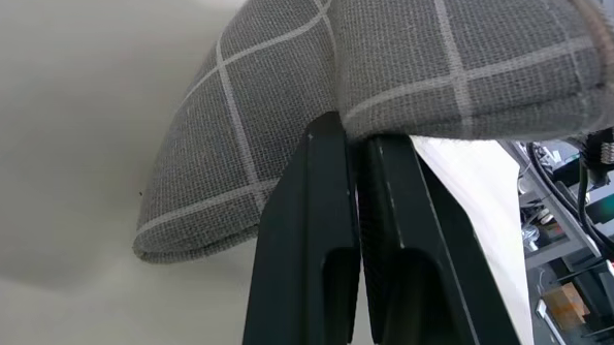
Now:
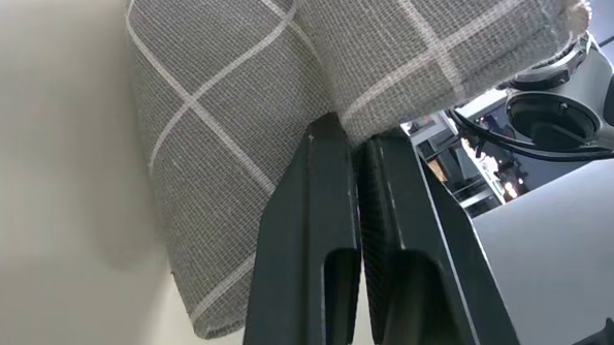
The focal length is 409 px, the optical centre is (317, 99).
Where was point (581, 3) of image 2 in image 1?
moved
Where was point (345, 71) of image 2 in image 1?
moved
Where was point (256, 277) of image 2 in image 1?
on the gripper
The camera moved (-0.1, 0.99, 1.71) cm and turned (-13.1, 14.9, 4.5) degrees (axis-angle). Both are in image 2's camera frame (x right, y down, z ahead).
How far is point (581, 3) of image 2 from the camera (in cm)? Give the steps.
Same point in image 1: it moved, so can't triangulate
Estimated depth ≈ 7.4 cm
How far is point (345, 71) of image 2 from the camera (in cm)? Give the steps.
Same point in image 1: it moved, so can't triangulate
Estimated depth ≈ 8.6 cm
